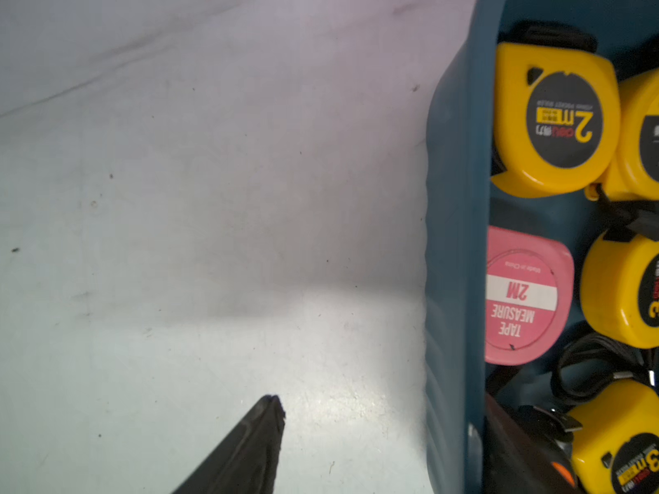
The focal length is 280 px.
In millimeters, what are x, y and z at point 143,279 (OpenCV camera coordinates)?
(-74, 12, 123)

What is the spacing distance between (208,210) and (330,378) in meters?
0.089

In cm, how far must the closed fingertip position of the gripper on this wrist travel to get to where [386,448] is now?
6.8

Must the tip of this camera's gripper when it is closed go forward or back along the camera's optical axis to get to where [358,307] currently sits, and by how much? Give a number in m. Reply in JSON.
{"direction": "forward", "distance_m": 0.036}

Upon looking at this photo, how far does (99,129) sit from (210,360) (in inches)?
3.73

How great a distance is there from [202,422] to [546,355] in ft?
0.547

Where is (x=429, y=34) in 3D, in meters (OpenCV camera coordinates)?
(0.044, -0.086, 0.116)

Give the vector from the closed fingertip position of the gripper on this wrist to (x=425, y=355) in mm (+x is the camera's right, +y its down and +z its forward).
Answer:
(36, 0, 39)

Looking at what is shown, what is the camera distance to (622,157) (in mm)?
97

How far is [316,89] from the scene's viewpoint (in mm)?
117

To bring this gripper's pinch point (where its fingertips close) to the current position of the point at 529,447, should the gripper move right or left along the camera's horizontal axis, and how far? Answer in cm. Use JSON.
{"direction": "right", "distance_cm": 3.2}

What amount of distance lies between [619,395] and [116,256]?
23.1 centimetres

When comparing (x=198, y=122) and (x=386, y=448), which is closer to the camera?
(x=198, y=122)

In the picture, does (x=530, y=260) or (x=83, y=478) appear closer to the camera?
(x=530, y=260)

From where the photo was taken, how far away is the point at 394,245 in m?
0.127

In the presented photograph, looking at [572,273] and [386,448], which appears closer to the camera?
[572,273]

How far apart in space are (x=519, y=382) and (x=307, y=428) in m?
0.107

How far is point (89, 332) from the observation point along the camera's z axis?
124 mm

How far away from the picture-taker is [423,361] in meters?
0.136

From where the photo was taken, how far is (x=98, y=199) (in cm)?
11.8

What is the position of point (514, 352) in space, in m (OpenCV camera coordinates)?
(0.078, 0.042, 0.108)

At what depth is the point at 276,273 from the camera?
0.126 m

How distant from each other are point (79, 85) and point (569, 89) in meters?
0.178

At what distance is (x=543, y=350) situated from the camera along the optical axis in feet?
0.357

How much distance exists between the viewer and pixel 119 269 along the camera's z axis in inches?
4.79
